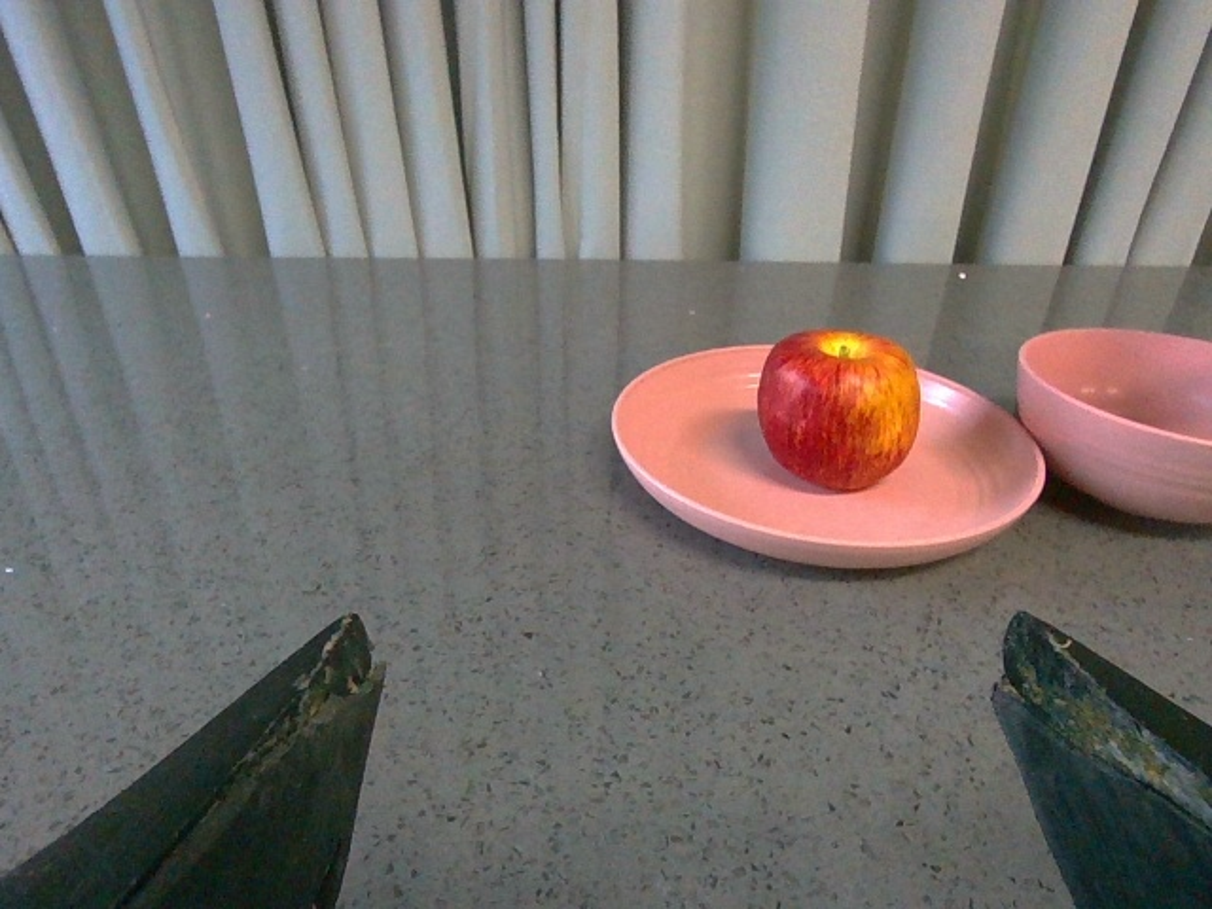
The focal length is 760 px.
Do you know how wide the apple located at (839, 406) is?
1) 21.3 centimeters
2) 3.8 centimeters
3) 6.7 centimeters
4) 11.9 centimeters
3
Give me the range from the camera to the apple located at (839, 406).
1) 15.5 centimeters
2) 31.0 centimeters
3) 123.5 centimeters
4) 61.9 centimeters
2
